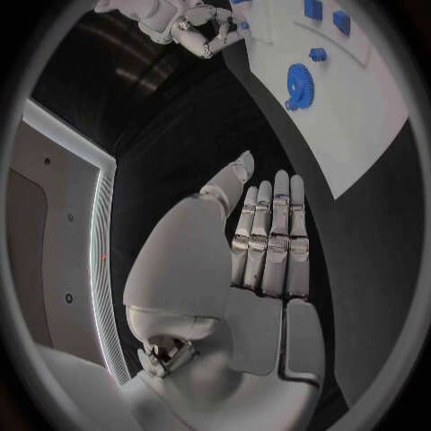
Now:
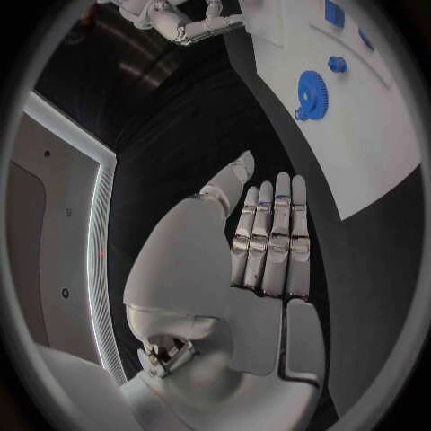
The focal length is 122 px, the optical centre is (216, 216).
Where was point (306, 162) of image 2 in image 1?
[300, 151]
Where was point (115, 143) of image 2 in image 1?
[114, 148]
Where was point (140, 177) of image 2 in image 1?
[140, 179]
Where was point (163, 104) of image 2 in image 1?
[161, 107]
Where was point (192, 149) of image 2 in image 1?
[191, 149]
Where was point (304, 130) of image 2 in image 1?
[295, 119]
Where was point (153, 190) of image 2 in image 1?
[154, 192]
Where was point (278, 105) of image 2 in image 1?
[271, 99]
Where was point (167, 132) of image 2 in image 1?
[165, 134]
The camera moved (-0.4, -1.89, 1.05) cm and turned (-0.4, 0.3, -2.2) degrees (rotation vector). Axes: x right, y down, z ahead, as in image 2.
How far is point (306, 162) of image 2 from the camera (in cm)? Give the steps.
In image 1: (300, 151)
Lens distortion: too large to triangulate
Depth by eye ≈ 21.3 cm
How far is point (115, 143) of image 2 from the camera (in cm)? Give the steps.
In image 1: (114, 148)
Lens distortion: too large to triangulate
Depth by eye ≈ 126.3 cm
